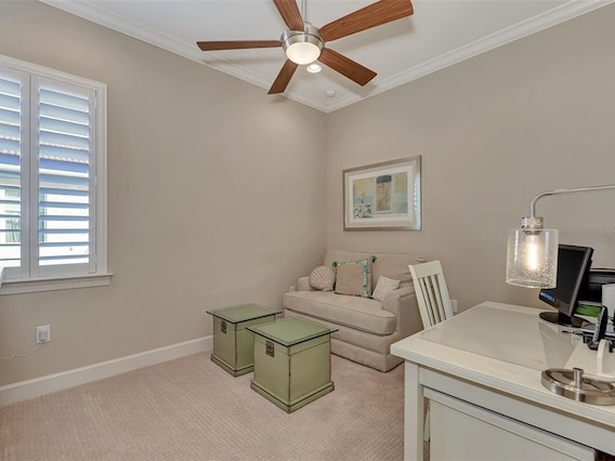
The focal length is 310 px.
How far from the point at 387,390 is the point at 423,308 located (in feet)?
2.96

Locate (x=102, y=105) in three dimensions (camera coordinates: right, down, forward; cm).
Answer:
(-164, -100, 239)

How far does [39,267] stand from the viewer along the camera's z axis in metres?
2.13

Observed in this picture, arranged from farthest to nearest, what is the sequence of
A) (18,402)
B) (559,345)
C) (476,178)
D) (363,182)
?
(363,182), (476,178), (18,402), (559,345)

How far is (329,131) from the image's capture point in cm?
424

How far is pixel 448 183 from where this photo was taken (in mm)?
3158

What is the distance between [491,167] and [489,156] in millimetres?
100

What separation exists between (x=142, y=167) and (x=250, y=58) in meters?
1.52

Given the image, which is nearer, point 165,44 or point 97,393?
point 97,393

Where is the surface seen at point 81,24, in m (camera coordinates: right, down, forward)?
(-1.73, -1.58, 2.30)

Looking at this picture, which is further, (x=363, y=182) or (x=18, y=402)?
(x=363, y=182)

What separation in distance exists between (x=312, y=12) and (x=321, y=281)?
8.40 ft

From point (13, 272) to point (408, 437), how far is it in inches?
102

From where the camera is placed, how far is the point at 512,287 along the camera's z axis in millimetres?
2774

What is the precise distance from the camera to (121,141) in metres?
2.49

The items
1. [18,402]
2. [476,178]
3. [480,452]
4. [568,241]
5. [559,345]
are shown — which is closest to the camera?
[480,452]

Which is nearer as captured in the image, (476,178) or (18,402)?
(18,402)

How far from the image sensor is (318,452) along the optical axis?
1.66 meters

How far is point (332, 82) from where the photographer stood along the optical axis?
356 cm

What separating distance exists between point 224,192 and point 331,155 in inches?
66.9

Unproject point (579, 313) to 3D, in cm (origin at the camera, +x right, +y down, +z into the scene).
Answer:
(145, 44, 172)

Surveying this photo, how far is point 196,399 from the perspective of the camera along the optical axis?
7.01ft

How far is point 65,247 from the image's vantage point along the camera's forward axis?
2.23 meters
